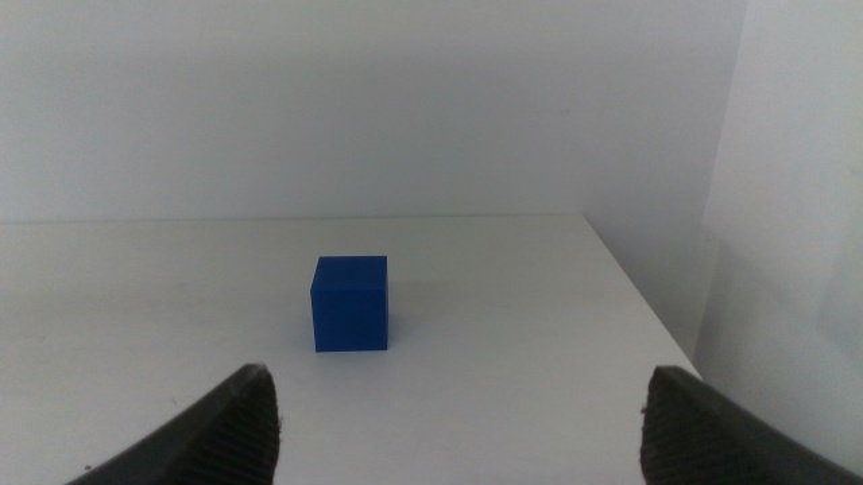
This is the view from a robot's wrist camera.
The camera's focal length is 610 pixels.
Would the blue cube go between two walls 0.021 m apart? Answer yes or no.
No.
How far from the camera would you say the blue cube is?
About 0.409 m.
